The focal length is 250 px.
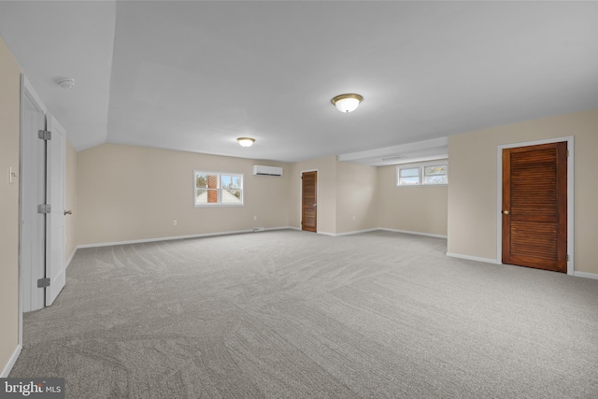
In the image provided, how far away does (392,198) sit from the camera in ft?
28.2

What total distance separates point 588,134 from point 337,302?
4.35m

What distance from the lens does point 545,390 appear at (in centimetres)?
152

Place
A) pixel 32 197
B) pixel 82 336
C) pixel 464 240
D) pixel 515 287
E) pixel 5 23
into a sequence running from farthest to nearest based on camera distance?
pixel 464 240 > pixel 515 287 > pixel 32 197 > pixel 82 336 > pixel 5 23

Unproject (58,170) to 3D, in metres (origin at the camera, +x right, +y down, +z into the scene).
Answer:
(-2.89, -0.35, 3.03)

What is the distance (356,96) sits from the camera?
120 inches

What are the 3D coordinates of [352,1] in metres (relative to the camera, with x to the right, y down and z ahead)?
(0.34, -1.26, 1.61)

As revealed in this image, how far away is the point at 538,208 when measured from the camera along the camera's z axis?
4.05 m

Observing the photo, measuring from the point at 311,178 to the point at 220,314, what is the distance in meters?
6.20

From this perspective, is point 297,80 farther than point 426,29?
Yes

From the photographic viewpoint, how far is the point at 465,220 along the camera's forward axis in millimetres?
4801

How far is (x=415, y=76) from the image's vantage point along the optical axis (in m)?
2.59

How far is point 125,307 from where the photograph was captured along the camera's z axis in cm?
262

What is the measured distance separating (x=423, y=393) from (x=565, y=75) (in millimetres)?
3310

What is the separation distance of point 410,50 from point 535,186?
142 inches

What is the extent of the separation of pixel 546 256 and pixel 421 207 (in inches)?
153

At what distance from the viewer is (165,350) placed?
1897 millimetres

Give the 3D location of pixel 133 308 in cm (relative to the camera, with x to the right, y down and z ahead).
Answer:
(-171, 113, 260)

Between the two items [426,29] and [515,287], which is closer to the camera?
[426,29]

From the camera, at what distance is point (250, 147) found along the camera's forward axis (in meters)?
6.26

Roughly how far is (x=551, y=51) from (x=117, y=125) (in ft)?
18.9

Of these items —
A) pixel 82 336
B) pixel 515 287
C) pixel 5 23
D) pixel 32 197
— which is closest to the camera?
pixel 5 23

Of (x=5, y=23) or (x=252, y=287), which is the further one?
(x=252, y=287)
